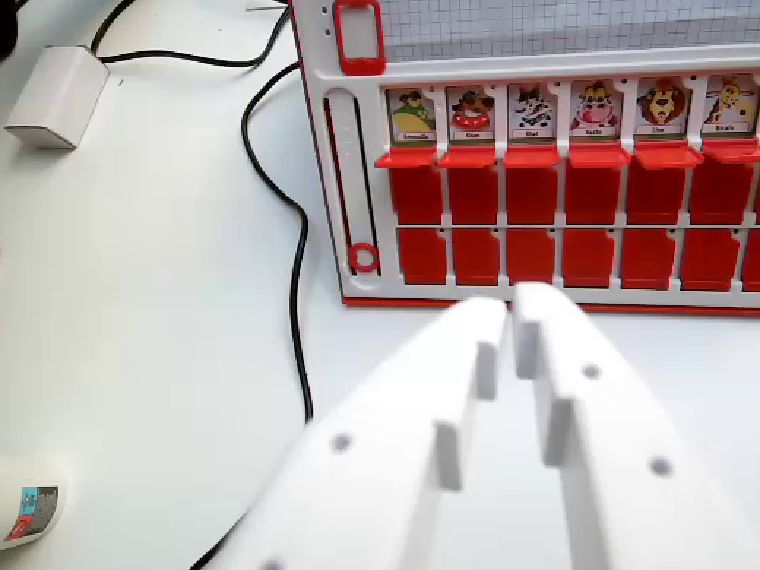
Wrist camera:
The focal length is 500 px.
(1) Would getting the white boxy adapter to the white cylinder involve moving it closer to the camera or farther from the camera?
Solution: closer
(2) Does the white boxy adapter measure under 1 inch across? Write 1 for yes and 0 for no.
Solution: 0
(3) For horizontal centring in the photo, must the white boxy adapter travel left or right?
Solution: right
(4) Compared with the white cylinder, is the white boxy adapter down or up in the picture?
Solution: up
